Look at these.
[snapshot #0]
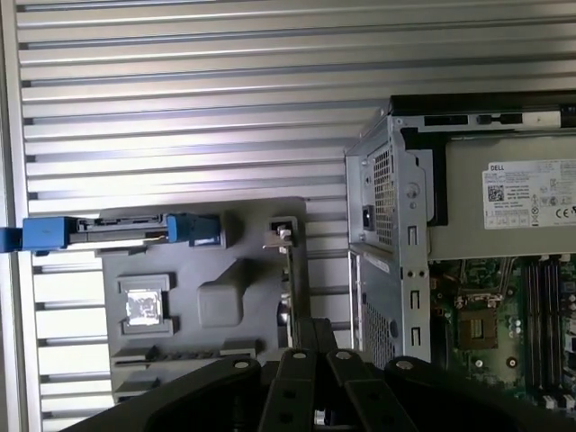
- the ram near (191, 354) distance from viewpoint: 37 centimetres
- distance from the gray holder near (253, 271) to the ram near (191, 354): 11 centimetres
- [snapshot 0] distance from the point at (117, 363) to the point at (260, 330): 15 centimetres
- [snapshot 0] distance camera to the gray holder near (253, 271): 37 centimetres
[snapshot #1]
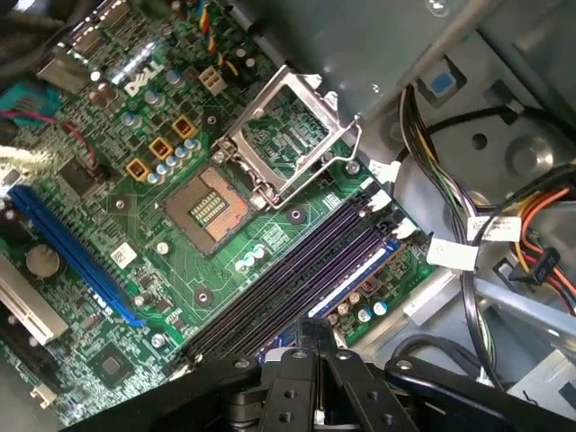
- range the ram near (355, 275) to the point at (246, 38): 15 centimetres
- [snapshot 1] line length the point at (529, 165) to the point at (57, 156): 29 centimetres
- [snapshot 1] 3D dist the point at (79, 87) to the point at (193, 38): 7 centimetres
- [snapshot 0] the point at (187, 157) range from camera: 38 centimetres
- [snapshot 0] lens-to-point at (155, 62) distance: 38 centimetres
